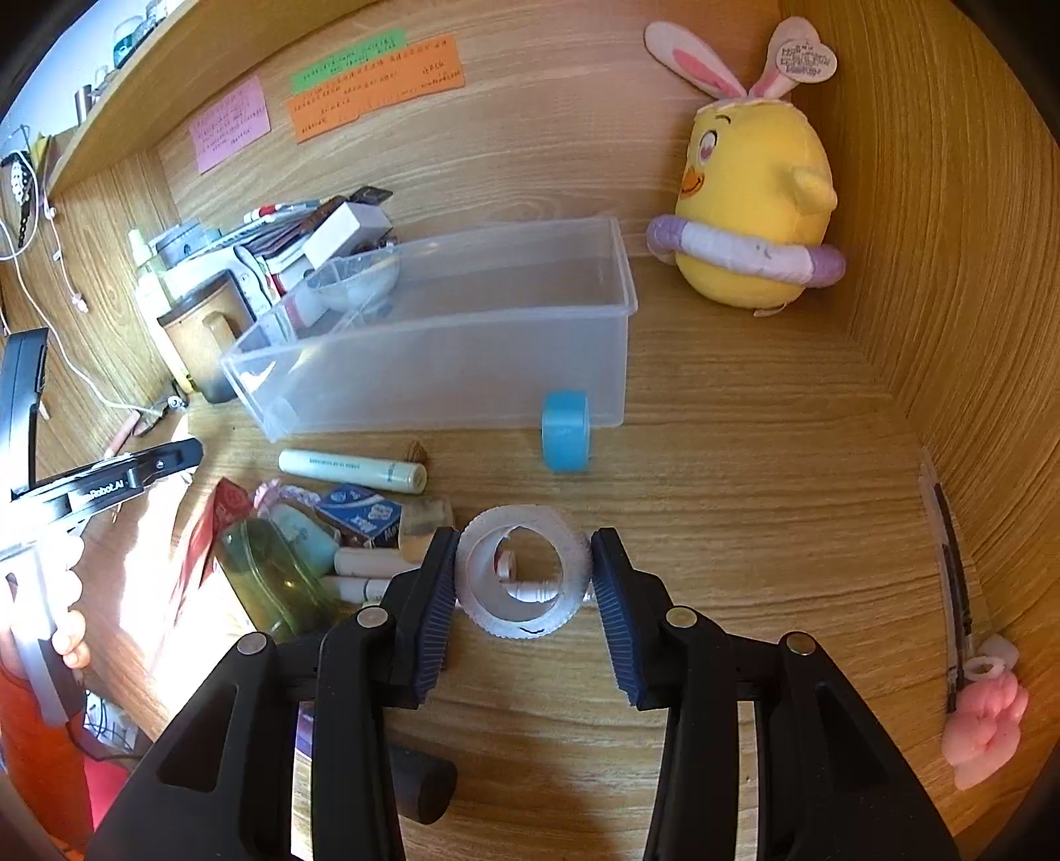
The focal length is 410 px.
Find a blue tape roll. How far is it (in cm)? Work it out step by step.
Position in the image: (565, 430)
Edges: (565, 390), (565, 471)
Size in pixels = 471 − 390 = 81 px
Physical size ≈ 3.8 cm
Distance from the camera = focal length × physical size / size in pixels = 410 × 3.8 / 81 = 19.2 cm
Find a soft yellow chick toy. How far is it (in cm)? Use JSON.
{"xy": [752, 199], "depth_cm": 19.8}
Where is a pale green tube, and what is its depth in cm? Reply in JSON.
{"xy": [353, 469], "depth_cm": 21.0}
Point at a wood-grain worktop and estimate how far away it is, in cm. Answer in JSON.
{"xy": [729, 504], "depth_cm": 17.0}
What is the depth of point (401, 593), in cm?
8.6
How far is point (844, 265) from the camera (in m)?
0.202
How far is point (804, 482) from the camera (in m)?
0.167
